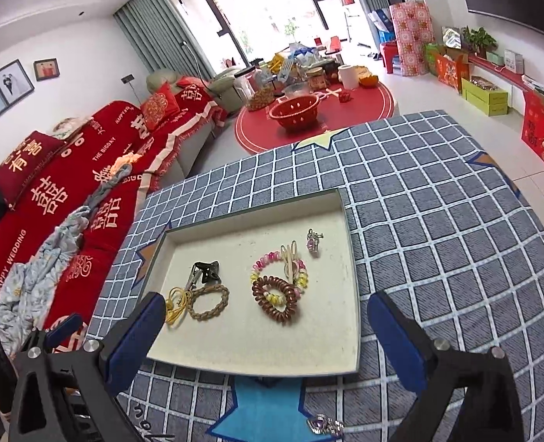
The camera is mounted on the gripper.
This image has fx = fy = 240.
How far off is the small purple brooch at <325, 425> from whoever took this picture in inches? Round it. about 6 in
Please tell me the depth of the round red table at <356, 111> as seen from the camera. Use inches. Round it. about 28 in
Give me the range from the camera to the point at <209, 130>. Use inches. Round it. about 84 in
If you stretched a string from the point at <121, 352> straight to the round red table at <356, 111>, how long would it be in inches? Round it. about 33 in
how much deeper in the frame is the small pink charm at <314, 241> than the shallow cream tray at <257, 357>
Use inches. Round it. about 2 in
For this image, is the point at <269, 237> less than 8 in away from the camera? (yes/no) no
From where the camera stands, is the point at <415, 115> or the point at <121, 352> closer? the point at <121, 352>
